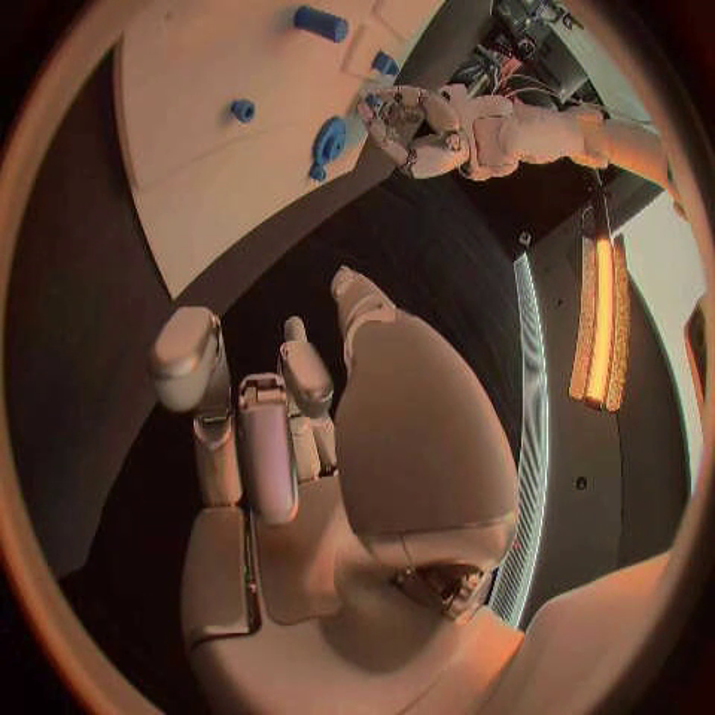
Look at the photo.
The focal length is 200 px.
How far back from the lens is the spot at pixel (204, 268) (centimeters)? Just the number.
18.4

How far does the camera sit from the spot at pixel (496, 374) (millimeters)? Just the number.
1378

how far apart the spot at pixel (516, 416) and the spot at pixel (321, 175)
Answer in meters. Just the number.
2.042

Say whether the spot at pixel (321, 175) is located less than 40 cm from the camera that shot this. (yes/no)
yes

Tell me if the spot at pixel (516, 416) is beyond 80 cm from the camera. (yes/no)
yes

